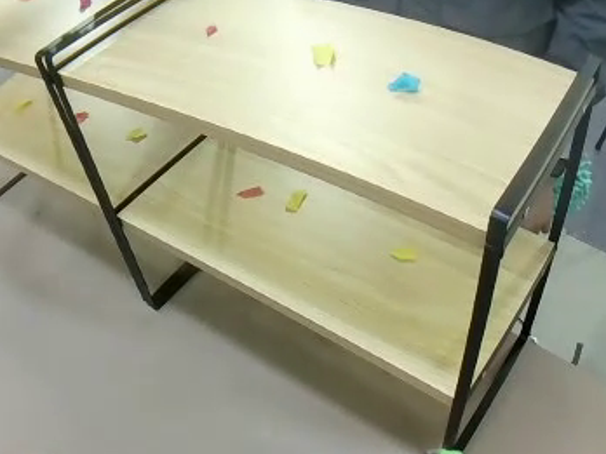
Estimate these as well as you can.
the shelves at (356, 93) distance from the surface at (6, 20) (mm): 445
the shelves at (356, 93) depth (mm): 444
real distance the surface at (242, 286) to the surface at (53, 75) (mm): 258
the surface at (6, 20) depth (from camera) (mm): 642
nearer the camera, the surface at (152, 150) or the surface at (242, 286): surface at (242, 286)
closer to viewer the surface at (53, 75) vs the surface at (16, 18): surface at (53, 75)
